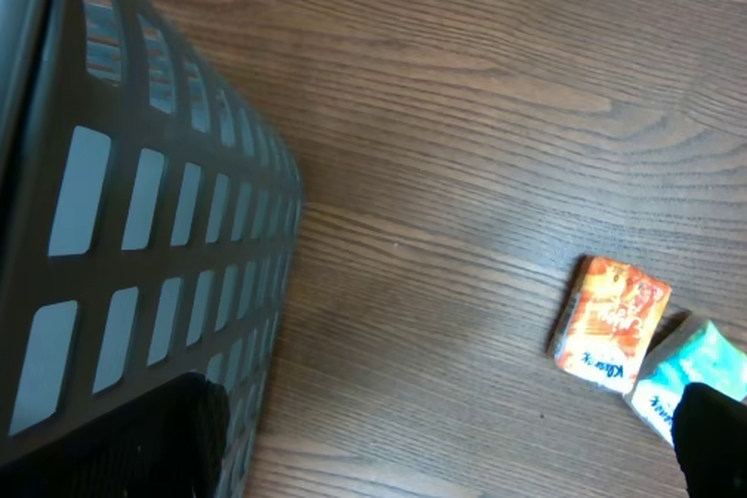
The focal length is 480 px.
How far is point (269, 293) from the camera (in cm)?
28.2
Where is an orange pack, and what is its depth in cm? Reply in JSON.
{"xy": [616, 306], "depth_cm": 30.3}
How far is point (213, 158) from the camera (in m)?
0.162
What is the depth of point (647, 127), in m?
0.330
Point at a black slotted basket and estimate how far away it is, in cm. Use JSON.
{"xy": [139, 185], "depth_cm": 11.9}
